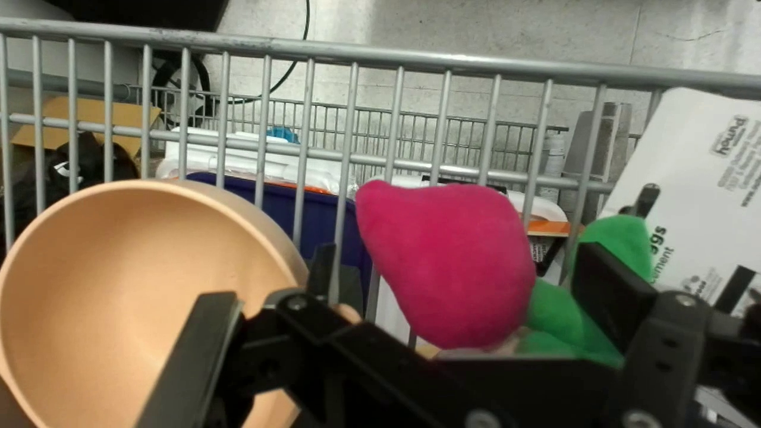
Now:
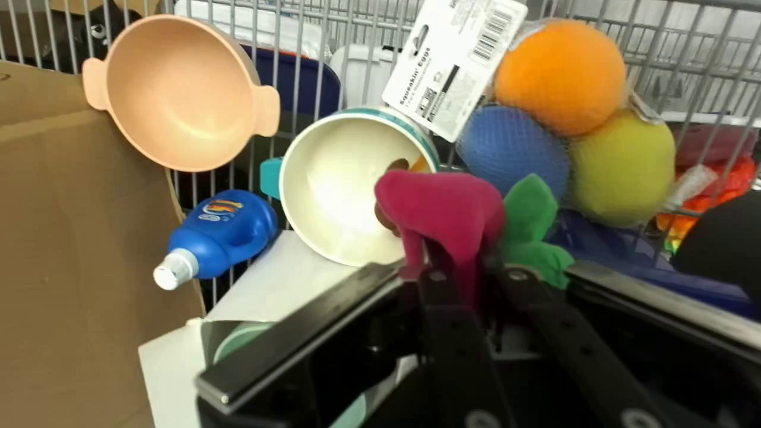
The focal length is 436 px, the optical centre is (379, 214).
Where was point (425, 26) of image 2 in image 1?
[653, 187]
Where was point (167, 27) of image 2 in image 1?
[135, 197]
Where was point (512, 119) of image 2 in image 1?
out of view
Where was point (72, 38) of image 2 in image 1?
[40, 177]
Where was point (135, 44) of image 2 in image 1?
[69, 229]
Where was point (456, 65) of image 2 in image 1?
[745, 267]
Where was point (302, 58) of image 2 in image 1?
[322, 194]
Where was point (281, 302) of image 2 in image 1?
out of view
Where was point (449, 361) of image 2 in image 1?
on the gripper
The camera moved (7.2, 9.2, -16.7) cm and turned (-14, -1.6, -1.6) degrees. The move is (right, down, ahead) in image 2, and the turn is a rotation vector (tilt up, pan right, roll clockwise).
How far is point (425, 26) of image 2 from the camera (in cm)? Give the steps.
In image 1: (653, 187)
Lens distortion: small
With the camera's turn undone = (653, 187) rotated by (14, 1.6, 1.6) degrees = (685, 83)
Disparity in x = 685 - 425 = 260 px
Pixels from centre = 685 - 379 = 306 px
Depth = (focal length * move right - pixels from centre * move ahead) / disparity = (436 * 7.2 - 306 * (-16.7)) / 260 = (3139.2 - (-5110.2)) / 260 = 8249.4 / 260 = 31.7 cm
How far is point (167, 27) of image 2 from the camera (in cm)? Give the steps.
In image 1: (135, 197)
Lens distortion: small
With the camera's turn undone = (135, 197) rotated by (14, 1.6, 1.6) degrees = (143, 81)
Disparity in y = 81 - 27 = 54 px
Pixels from centre = 81 - 214 = -133 px
Depth = (focal length * move down - pixels from centre * move ahead) / disparity = (436 * 9.2 - (-133) * (-16.7)) / 54 = (4011.2 - 2221.1) / 54 = 1790.1 / 54 = 33.1 cm
